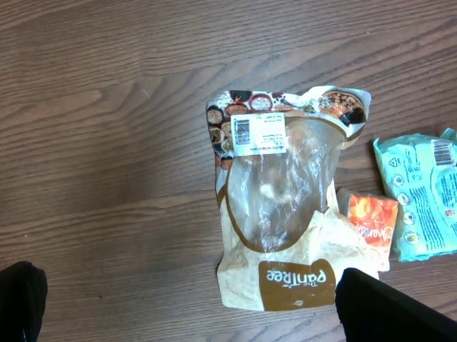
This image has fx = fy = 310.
Suppose the orange packet @ 369,210 were carried across to the other side of the gripper. Would the gripper then be to the right of it, as the camera sees it?
(1) yes
(2) no
1
If this image were projected onto a see-through screen, is the orange packet @ 369,210 on the right or left for viewers behind the screen?
(1) right
(2) left
2
